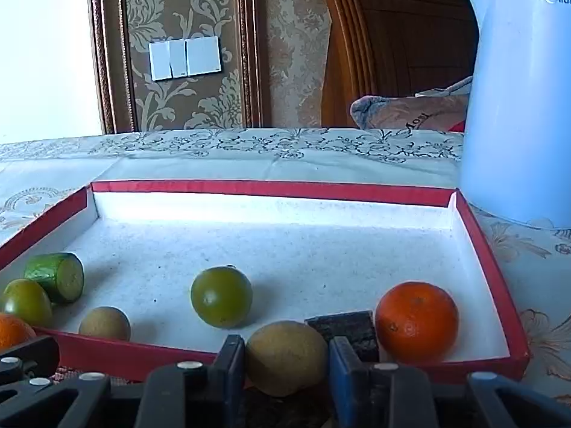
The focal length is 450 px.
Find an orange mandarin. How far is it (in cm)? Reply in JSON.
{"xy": [416, 322], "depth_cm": 20.3}
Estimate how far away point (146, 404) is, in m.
0.075
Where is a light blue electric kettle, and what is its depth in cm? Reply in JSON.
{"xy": [549, 102], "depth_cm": 31.7}
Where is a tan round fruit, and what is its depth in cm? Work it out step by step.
Position in the image: (286, 358)
Edges: (286, 320), (288, 395)
Apparent span = sqrt((288 - 286)^2 + (395 - 320)^2) = 75 px
True span ≈ 2.4 cm
Depth = focal length * true span / apparent span = 450 * 2.4 / 75 = 14.4 cm
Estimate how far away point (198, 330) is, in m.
0.247
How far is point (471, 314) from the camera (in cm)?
24.4
